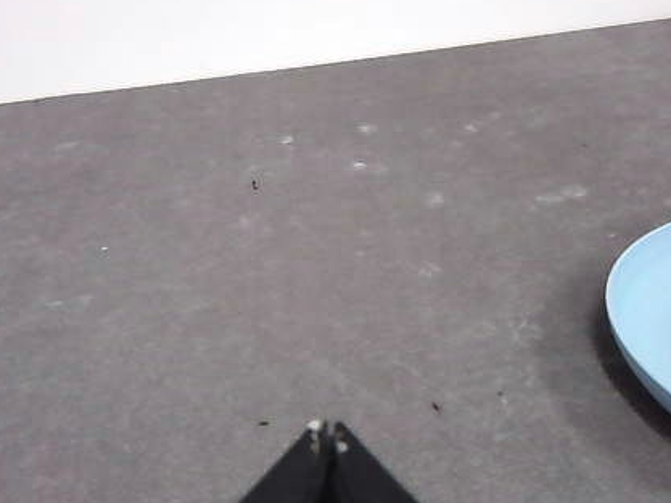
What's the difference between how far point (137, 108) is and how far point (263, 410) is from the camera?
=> 37.9 centimeters
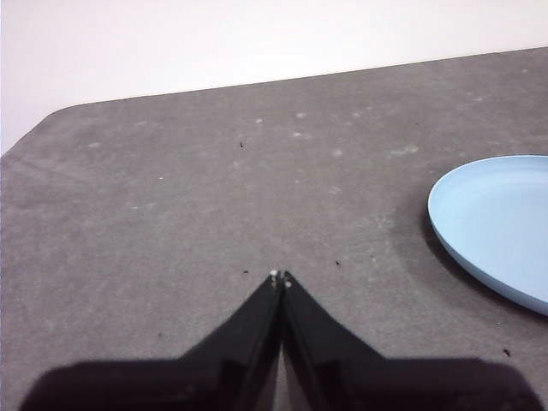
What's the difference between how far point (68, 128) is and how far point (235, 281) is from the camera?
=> 32.7 centimeters
